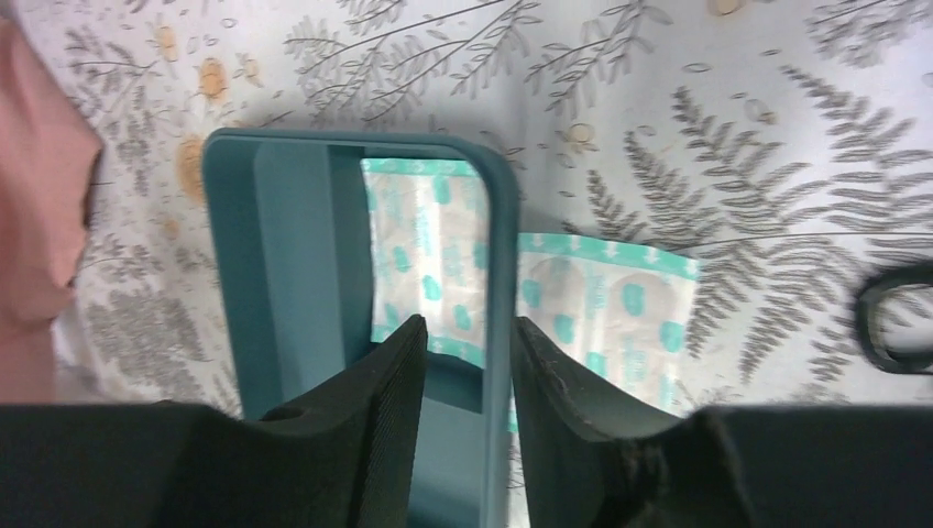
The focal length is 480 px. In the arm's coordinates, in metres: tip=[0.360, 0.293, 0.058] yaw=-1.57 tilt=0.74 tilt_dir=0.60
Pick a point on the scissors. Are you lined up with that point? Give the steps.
Scissors: at (896, 360)
Going straight down, the gripper lands at: (526, 283)
Gap right in the image ≈ 0.119 m
Gap up in the image ≈ -0.007 m
Image right, in the arm's axes = (cos(yaw), sin(yaw)) = (cos(-1.57), sin(-1.57)) = (0.001, -1.000)
Image up, in the arm's axes = (-sin(yaw), cos(yaw)) = (1.000, 0.001)
Move = gap right * image right + gap up * image up = 0.119 * (0.001, -1.000) + (-0.007) * (1.000, 0.001) = (-0.007, -0.119) m
Goal = tip + move = (0.360, 0.293) + (-0.007, -0.119) = (0.353, 0.174) m
Length of the move = sqrt((-0.007)^2 + (-0.119)^2) = 0.119 m
Lined up (within 0.02 m)? 0.119 >= 0.02, so no
